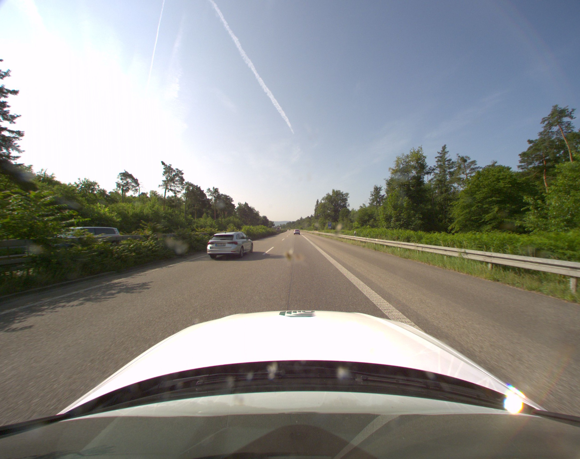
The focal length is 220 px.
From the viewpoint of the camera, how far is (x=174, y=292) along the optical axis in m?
5.46

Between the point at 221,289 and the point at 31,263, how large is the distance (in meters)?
5.18

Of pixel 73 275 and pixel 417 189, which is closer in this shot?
pixel 73 275

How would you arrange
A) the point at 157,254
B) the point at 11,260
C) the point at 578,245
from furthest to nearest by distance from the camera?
the point at 157,254, the point at 11,260, the point at 578,245

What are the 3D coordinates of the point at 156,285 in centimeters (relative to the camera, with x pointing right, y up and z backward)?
(-388, -160, -612)

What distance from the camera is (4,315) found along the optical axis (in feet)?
13.4

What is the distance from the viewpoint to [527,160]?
48.0 metres

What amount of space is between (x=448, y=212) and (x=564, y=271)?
75034 millimetres

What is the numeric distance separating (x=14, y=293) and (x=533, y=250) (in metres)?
14.0

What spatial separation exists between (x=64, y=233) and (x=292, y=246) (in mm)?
14535

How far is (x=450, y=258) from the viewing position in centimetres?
803

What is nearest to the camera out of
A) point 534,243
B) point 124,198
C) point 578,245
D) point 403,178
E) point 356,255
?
point 578,245

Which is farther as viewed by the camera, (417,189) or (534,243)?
(417,189)

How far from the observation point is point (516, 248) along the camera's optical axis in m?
6.64

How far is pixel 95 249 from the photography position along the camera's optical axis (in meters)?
8.12

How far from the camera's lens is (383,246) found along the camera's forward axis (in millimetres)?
15112

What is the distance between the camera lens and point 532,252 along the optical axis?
6.41 meters

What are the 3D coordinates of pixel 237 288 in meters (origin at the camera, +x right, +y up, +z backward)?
(-1.48, -1.55, -5.65)

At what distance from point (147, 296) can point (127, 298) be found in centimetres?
37

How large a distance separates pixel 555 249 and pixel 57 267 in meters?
14.3

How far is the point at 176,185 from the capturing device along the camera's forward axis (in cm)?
6262

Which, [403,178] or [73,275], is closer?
[73,275]

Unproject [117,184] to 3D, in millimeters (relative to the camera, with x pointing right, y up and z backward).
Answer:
(-54693, 13399, -67048)
